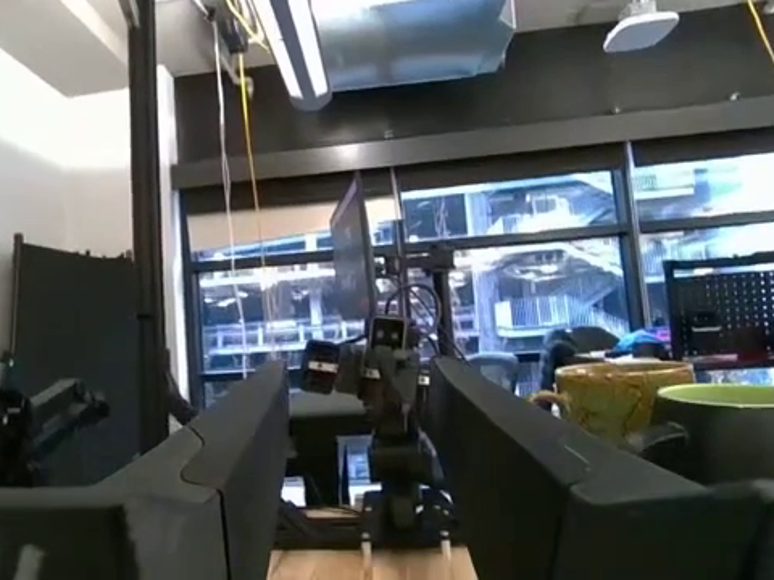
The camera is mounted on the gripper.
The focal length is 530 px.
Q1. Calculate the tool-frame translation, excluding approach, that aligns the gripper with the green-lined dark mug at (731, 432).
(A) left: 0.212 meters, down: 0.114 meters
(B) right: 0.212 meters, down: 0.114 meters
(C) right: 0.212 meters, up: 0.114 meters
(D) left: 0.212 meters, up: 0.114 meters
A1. B

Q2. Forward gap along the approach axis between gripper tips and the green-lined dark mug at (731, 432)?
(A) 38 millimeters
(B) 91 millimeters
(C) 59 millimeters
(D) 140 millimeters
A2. D

